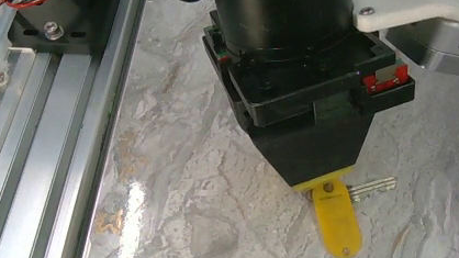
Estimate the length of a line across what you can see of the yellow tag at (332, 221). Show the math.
True span ≈ 2.3 cm
Endpoints: (318, 225), (355, 215)
Apparent span = sqrt((355 - 318)^2 + (225 - 215)^2) = 38 px
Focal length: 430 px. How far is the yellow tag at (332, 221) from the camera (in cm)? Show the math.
Depth = focal length * true span / apparent span = 430 * 2.3 / 38 = 26.0 cm
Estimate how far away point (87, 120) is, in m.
0.287
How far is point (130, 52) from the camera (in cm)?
31.5
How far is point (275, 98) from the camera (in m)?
0.154
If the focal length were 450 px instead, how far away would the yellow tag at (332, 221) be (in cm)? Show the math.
Depth = focal length * true span / apparent span = 450 * 2.3 / 38 = 27.2 cm
